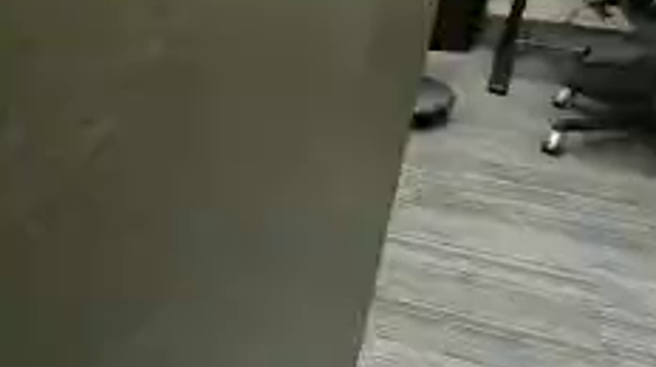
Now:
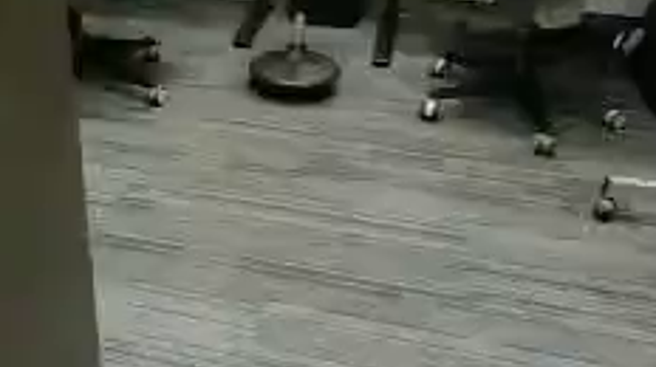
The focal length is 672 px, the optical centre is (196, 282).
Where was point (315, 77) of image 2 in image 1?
[429, 103]
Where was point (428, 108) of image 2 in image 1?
[551, 141]
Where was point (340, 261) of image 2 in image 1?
[457, 300]
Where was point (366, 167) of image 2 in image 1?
[483, 201]
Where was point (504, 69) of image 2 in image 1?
[639, 103]
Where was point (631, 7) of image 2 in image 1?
out of view
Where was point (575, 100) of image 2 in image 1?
out of view
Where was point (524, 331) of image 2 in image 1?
out of view
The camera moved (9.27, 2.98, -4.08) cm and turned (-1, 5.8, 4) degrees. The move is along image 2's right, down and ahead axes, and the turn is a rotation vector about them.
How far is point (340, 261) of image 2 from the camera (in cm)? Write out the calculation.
Same point in image 1: (457, 300)
Lens distortion: small
Corrected for the turn = (457, 300) rotated by (1, -5.8, -4) degrees = (382, 273)
Disparity in x = 382 - 340 = 42 px
Pixels from centre = 382 - 196 = 186 px
Depth = (focal length * move right - pixels from centre * move ahead) / disparity = (672 * 9.27 - 186 * (-4.08)) / 42 = (6229.44 - (-758.88)) / 42 = 6988.32 / 42 = 166.4 cm
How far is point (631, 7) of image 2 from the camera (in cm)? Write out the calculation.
Same point in image 1: out of view, so can't triangulate
Depth by eye ~ 273.1 cm
